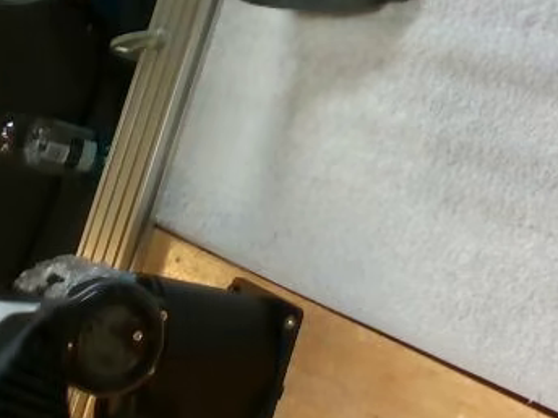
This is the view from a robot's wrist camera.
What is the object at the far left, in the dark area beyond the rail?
It is a clear plastic bottle with a label.
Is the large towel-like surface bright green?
No, the large towel-like surface is white.
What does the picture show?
A white towel-like surface lies beside a wooden surface and a metal rail, with a black mechanical part at the lower left and a clear bottle in the dark area at the left.
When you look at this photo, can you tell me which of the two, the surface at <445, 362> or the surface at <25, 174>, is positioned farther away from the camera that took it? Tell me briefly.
The farther one is the surface at <25, 174>.
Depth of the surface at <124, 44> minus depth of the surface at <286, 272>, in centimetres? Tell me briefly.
That's about 16.2 centimetres.
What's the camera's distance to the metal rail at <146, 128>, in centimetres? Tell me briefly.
Depth: 77.7 centimetres.
